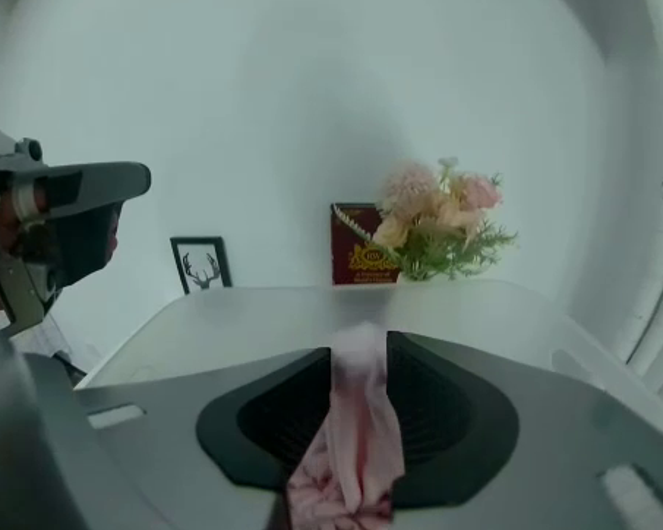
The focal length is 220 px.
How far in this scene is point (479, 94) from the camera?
0.33 m

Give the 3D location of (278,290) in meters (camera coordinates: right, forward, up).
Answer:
(-0.132, 0.559, -0.065)

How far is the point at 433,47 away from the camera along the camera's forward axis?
29.9 centimetres

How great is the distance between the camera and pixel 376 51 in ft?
1.05

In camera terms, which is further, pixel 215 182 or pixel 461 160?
pixel 215 182

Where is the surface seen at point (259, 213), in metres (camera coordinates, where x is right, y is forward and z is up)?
(-0.163, 0.485, 0.114)

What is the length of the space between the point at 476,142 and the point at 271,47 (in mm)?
487

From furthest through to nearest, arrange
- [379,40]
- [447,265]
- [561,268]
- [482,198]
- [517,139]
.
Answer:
[561,268]
[517,139]
[379,40]
[447,265]
[482,198]

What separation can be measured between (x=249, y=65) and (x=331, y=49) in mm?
175

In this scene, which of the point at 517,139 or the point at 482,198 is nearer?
the point at 482,198

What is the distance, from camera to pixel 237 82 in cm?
36.8

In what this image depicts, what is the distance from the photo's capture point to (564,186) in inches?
14.87

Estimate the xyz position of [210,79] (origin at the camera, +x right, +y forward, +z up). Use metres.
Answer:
(-0.282, 0.366, 0.392)

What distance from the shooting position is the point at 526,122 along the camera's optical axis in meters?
0.33

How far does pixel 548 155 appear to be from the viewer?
1.164 ft

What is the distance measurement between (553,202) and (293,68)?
0.72 metres

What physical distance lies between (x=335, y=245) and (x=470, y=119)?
40.3 centimetres

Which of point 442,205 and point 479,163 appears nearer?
point 442,205

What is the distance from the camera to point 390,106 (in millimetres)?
367

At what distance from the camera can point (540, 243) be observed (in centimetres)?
45.2

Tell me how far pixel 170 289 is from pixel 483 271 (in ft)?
2.88

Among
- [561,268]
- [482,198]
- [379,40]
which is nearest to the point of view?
[482,198]

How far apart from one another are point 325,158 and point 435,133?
0.782 ft
